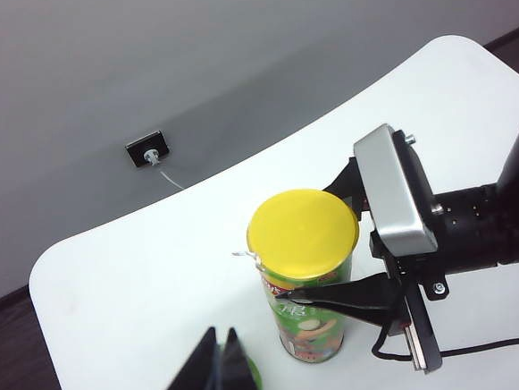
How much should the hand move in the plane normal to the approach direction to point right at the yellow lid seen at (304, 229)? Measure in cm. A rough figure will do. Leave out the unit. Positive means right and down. +4, +8
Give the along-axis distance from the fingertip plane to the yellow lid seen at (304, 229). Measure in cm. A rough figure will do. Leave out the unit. 16
